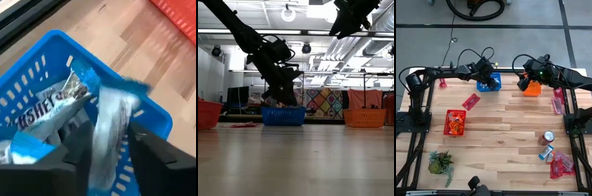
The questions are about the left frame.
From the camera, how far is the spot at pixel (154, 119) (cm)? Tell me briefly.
The camera sees the spot at pixel (154, 119) at a depth of 13.4 cm.
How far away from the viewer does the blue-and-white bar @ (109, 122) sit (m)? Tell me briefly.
The blue-and-white bar @ (109, 122) lies at roughly 0.105 m from the camera.
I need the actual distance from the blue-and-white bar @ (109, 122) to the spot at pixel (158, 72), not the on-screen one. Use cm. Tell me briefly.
The distance separating the blue-and-white bar @ (109, 122) and the spot at pixel (158, 72) is roughly 13.4 cm.
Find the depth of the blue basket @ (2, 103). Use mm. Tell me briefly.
The blue basket @ (2, 103) sits 116 mm from the camera.
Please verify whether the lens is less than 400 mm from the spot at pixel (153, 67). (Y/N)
Y.
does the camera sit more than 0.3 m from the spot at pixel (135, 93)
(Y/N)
N.
